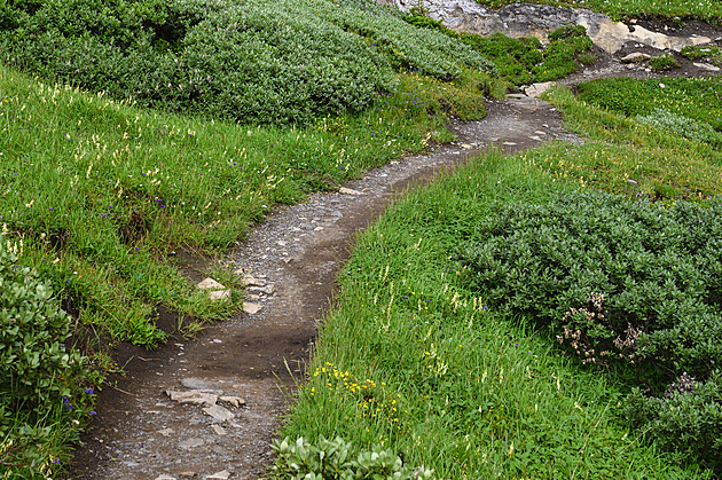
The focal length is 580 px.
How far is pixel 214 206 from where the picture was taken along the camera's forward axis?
870cm

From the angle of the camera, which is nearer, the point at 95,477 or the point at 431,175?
the point at 95,477

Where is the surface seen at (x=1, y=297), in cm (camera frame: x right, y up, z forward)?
(-275, -43, 441)

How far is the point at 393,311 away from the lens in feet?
21.6

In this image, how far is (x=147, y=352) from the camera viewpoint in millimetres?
5812

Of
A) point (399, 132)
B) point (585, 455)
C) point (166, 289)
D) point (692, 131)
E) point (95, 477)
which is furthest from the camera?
point (692, 131)

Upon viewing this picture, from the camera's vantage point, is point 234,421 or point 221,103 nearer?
point 234,421

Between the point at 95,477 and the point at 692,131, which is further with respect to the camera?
the point at 692,131

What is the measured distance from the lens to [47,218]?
248 inches

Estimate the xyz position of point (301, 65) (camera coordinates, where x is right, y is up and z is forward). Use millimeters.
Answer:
(-1471, 4331, 14128)

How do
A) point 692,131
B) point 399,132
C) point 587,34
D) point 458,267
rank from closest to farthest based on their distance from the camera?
point 458,267 < point 399,132 < point 692,131 < point 587,34

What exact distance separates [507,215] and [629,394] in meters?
3.61

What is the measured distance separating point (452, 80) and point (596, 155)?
8.04m

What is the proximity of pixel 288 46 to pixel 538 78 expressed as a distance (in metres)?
13.1

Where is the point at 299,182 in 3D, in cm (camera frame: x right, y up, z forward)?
(-115, 109, 1080)

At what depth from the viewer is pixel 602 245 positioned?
7854mm

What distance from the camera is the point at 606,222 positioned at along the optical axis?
8488mm

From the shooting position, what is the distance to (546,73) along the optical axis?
79.5 ft

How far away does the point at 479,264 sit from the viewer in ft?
25.7

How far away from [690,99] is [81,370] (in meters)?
23.5

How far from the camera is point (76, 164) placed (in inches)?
291

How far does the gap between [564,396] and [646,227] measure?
13.3 feet

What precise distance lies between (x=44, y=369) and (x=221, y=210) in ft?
14.7
